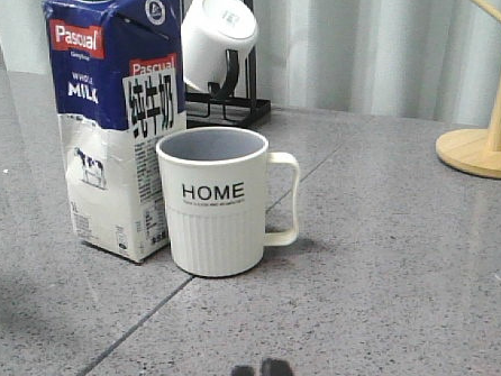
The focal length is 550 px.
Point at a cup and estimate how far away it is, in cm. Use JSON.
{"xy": [213, 166], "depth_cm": 37.5}
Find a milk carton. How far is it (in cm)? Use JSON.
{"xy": [117, 66], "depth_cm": 36.7}
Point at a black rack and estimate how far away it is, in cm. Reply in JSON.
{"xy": [238, 111], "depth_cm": 80.5}
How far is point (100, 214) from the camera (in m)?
0.440
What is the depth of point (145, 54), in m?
0.382
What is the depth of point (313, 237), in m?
0.482
